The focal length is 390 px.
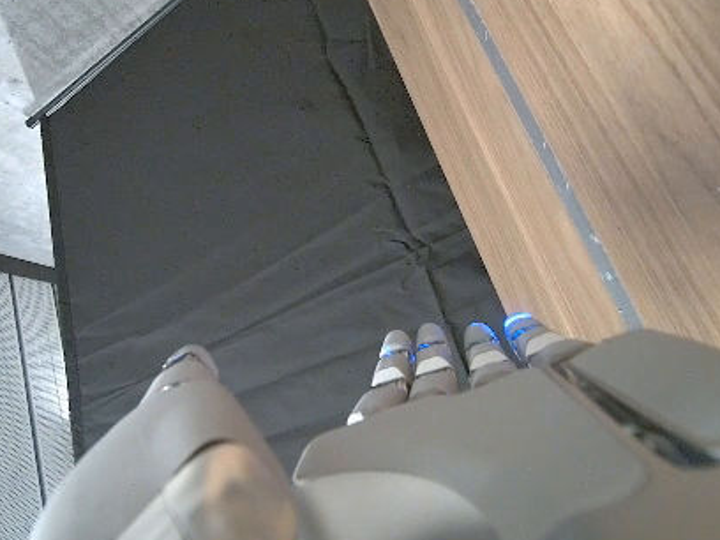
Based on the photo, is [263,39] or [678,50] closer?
[678,50]

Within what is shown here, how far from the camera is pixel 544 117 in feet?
0.877

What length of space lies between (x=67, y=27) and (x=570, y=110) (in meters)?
1.137

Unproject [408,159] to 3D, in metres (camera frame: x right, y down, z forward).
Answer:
(0.076, -0.166, 0.673)

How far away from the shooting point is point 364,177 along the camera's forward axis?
2.277ft

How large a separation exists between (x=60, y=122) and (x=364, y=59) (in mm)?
844

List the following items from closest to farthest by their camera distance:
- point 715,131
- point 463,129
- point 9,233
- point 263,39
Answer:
point 715,131 → point 463,129 → point 263,39 → point 9,233

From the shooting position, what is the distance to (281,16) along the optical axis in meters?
0.804

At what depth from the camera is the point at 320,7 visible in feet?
2.564

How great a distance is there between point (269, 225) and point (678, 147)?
2.094 feet

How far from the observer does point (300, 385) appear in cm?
67.9

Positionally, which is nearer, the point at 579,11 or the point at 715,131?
the point at 715,131

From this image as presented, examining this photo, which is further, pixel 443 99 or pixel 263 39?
pixel 263 39

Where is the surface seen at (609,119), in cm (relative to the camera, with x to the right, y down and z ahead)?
(12.1, -6.7, 21.1)

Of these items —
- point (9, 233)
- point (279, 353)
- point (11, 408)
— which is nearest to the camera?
point (279, 353)

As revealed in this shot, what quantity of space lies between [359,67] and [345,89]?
0.041 metres

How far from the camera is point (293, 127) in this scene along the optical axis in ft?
2.476

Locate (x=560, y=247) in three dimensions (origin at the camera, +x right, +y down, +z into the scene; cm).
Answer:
(14.6, -1.4, 30.9)

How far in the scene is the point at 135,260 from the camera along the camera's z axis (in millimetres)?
810

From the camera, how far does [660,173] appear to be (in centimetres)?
19.1

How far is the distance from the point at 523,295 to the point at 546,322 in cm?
4.4

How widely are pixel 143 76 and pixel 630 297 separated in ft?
3.455

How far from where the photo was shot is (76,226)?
0.881 m
